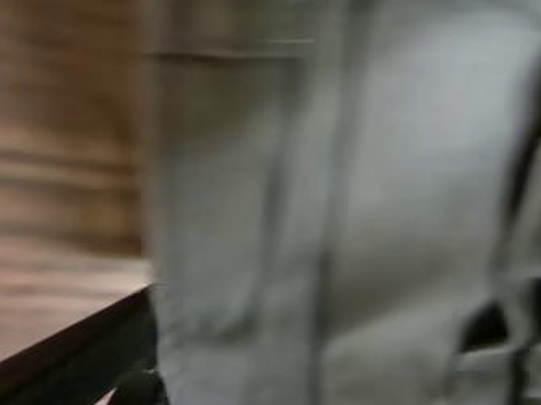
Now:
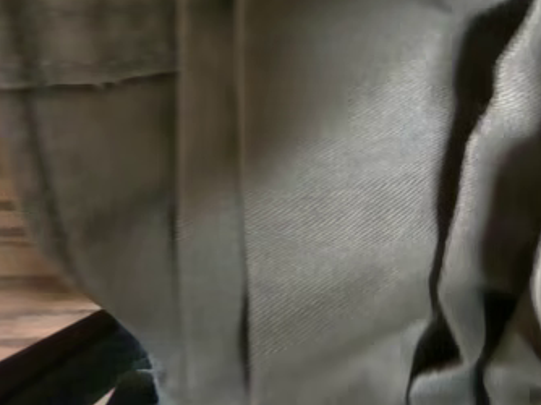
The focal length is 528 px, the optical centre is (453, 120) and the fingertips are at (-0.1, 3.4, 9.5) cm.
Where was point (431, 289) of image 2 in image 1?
[489, 273]
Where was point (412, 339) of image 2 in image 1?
[458, 321]
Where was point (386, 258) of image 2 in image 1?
[453, 244]
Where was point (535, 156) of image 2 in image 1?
out of view
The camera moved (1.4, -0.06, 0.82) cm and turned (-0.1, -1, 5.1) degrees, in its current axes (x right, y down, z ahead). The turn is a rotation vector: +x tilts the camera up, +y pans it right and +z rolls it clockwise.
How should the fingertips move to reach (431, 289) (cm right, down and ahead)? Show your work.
Match in image 1: (489, 273)
Lens distortion: small
Without the rotation = (489, 273) rotated by (0.1, 1, -5.1) degrees = (512, 268)
Disparity in x = 512 - 431 = 81 px
Pixels from centre = 512 - 453 = 59 px
Depth = (focal length × move right - pixels from centre × move ahead) / disparity = (528 × 1.4 - 59 × 0.82) / 81 = (739.2 - 48.38) / 81 = 690.82 / 81 = 8.5 cm
Right of the camera = (x - centre x) × depth / focal length = (431 - 453) × 8.5 / 528 = -0.4 cm
Down from the camera = (y - centre y) × depth / focal length = (289 - 120) × 8.5 / 528 = 2.7 cm
Offset = (right, down, depth) - fingertips = (-0.4, 2.7, 8.5) - (-0.1, 3.4, 9.5) = (-0.3, -0.7, -1.0) cm
Would closing now pinch that exact spot? maybe
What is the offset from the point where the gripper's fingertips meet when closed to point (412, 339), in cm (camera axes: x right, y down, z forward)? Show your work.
Match in image 1: (458, 321)
Lens distortion: small
Without the rotation = (458, 321) rotated by (0.1, 1, -5.1) degrees = (485, 318)
Disparity in x = 485 - 412 = 73 px
Pixels from centre = 485 - 453 = 32 px
Depth = (focal length × move right - pixels from centre × move ahead) / disparity = (528 × 1.4 - 32 × 0.82) / 73 = (739.2 - 26.24) / 73 = 712.96 / 73 = 9.8 cm
Right of the camera = (x - centre x) × depth / focal length = (412 - 453) × 9.8 / 528 = -0.8 cm
Down from the camera = (y - centre y) × depth / focal length = (339 - 120) × 9.8 / 528 = 4.1 cm
Offset = (right, down, depth) - fingertips = (-0.8, 4.1, 9.8) - (-0.1, 3.4, 9.5) = (-0.7, 0.7, 0.3) cm
Would closing now pinch that exact spot? yes
